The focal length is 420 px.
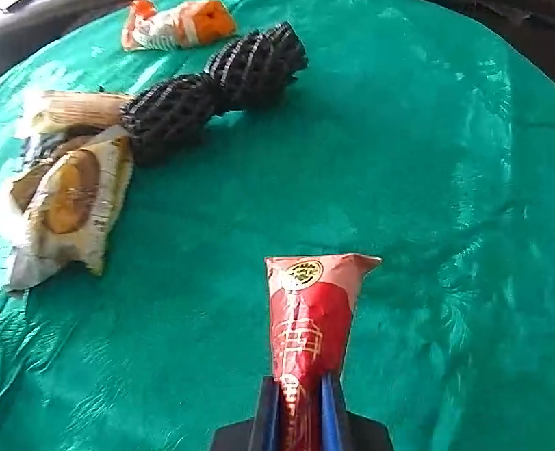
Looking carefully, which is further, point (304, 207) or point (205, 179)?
point (205, 179)

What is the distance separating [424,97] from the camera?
261 mm

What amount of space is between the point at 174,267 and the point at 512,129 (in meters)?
0.22

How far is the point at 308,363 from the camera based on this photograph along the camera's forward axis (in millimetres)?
109

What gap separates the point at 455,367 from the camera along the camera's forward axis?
0.16 meters

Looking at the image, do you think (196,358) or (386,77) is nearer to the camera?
(196,358)

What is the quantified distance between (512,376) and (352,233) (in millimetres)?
101

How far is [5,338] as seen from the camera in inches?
7.72

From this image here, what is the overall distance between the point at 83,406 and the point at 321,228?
0.478 feet

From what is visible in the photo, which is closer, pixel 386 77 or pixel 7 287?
pixel 7 287

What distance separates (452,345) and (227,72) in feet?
0.62

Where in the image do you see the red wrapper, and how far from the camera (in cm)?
[307,344], 11.2 cm

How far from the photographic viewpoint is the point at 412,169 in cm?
22.5

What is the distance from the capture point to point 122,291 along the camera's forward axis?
205mm

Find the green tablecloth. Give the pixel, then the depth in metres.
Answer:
[468,220], 0.201 metres

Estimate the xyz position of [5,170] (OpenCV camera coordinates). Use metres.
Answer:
(-0.221, -0.053, 0.291)

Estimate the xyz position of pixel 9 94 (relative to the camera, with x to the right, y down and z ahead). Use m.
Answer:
(-0.286, -0.153, 0.375)

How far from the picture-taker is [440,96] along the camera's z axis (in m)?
0.26

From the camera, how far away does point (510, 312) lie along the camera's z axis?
168mm
